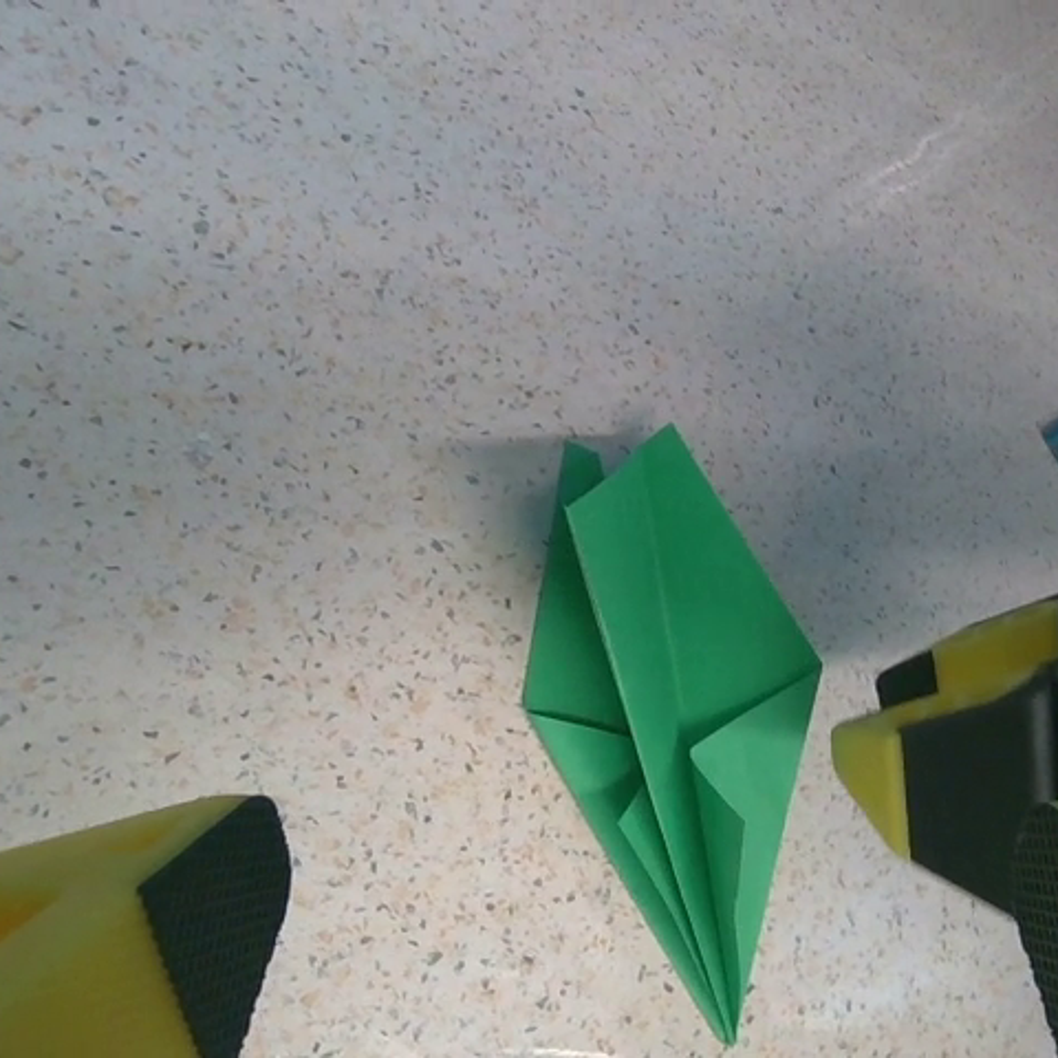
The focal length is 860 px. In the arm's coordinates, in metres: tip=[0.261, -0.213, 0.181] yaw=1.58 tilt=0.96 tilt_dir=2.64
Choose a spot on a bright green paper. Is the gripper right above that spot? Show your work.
Bright green paper: pixel (673, 666)
Spot straight below the gripper: (283, 823)
Error right in the image ≈ 0.114 m
Error up in the image ≈ 0.052 m
Image right, in the arm's axes = (cos(yaw), sin(yaw)) = (cos(1.58), sin(1.58)) = (-0.009, 1.000)
Image up, in the arm's axes = (-sin(yaw), cos(yaw)) = (-1.000, -0.009)
Move = error right × image right + error up × image up = 0.114 × (-0.009, 1.000) + 0.052 × (-1.000, -0.009) = (-0.053, 0.114) m
Target = tip + move = (0.261, -0.213) + (-0.053, 0.114) = (0.208, -0.099) m
Length of the move = √((-0.053)² + 0.114²) = 0.126 m
Lined up (within 0.02 m)? 0.126 ≥ 0.02, so no
